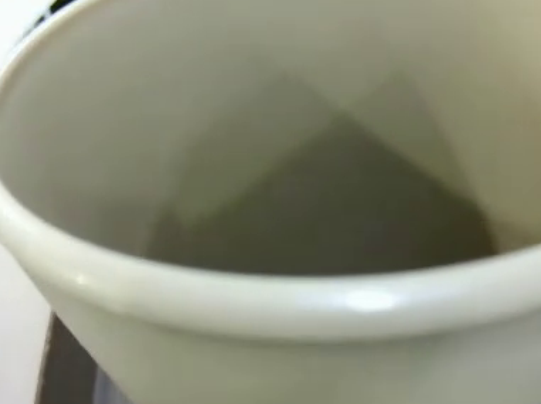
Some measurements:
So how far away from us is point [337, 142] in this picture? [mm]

123 millimetres.

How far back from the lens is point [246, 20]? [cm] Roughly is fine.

11 centimetres.

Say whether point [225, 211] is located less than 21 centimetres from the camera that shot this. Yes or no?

Yes.

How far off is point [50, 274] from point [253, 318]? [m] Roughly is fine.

0.02 metres.

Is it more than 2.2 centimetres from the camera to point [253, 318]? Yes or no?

Yes.

